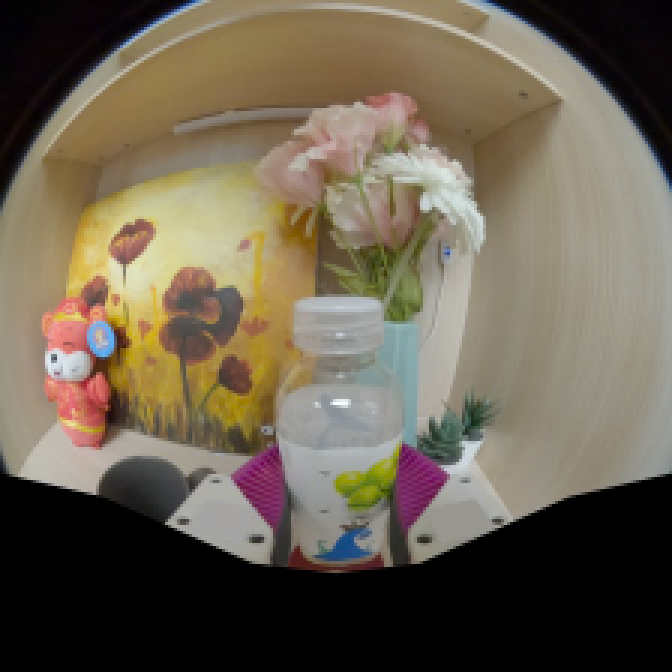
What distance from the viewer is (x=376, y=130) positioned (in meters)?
0.162

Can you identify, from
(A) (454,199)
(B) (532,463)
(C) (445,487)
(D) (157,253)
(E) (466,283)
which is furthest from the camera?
(E) (466,283)

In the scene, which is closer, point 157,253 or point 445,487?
point 445,487

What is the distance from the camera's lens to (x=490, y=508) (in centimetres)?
6.7

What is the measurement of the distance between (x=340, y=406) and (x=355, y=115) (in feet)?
0.645

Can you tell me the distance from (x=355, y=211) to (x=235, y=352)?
0.209 metres

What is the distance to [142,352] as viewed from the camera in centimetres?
29.2

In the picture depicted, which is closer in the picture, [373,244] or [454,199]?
[454,199]

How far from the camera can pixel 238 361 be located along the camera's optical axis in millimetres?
301

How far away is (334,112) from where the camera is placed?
5.63 inches

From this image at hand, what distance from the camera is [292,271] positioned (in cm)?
30.0

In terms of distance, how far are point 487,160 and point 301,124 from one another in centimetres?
29.3

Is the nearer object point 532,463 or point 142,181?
point 532,463

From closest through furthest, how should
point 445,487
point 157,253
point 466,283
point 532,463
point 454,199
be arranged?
1. point 445,487
2. point 454,199
3. point 532,463
4. point 157,253
5. point 466,283

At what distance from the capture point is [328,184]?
0.676ft

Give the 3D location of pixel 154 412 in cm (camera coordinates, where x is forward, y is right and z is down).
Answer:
(29.8, -26.3, 11.1)

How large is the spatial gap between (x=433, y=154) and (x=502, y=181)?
16.4 centimetres

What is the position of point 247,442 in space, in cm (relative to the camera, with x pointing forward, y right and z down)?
(31.0, -11.7, 14.0)

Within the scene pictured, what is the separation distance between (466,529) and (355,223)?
234 mm

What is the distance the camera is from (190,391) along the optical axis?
30.0 centimetres

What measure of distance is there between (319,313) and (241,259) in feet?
0.792

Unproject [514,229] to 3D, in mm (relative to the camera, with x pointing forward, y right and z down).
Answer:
(260, 229, -136)

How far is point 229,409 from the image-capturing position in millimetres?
304
